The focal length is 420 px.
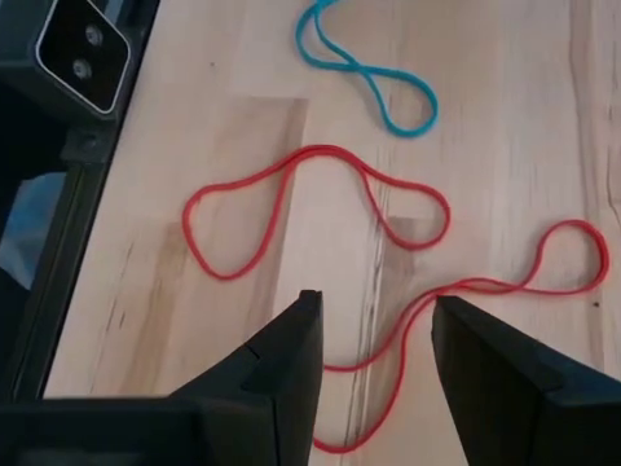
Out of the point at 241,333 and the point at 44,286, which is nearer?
the point at 241,333

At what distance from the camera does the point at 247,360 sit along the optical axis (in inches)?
2.71

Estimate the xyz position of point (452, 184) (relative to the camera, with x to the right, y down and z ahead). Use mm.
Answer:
(62, -21, 178)

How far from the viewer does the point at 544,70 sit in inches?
7.26

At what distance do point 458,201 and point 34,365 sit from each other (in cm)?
19.8

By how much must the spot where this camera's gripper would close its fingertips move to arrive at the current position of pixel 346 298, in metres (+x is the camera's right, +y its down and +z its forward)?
(-0.005, 0.008, 0.066)

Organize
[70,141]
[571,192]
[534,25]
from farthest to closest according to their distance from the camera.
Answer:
[70,141] → [534,25] → [571,192]

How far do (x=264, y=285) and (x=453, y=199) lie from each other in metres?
0.089

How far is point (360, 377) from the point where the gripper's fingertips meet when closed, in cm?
6.8

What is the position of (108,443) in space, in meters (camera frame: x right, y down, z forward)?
(-0.017, 0.018, 0.037)

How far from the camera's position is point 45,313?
0.197m

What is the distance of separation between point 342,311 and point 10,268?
0.160 meters

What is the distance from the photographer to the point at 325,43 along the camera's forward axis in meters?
0.207

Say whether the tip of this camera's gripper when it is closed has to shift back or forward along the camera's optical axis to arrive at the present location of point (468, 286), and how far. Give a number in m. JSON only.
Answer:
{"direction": "forward", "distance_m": 0.056}

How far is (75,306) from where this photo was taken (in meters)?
0.197

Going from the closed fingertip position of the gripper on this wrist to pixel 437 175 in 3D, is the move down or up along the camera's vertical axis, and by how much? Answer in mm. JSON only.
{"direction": "up", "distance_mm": 44}

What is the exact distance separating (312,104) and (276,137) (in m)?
0.024

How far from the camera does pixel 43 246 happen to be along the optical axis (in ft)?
0.683

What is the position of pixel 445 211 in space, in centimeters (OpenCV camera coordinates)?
(5.8, -0.9, 17.4)

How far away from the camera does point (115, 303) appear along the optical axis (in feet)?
0.634

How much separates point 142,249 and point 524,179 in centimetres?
17.3

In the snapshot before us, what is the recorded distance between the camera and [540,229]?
6.52 inches

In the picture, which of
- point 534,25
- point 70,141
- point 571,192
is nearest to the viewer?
point 571,192

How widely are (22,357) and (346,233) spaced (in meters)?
0.152

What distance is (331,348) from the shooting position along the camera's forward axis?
0.169 metres

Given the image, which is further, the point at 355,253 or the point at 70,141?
the point at 70,141

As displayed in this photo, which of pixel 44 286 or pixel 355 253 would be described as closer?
pixel 355 253
